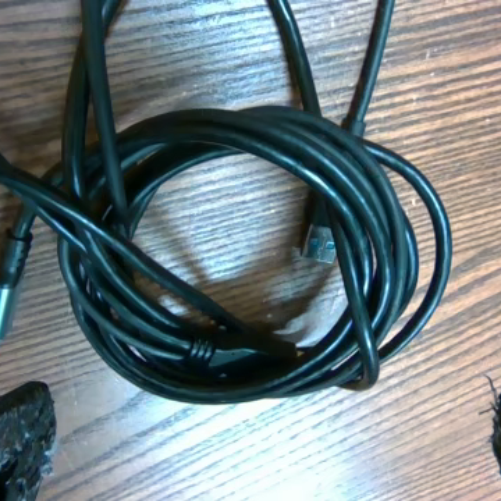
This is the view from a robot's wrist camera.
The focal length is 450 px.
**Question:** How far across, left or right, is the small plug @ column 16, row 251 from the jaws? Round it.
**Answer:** left: 8cm

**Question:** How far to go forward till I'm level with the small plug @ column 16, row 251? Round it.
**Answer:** 5cm

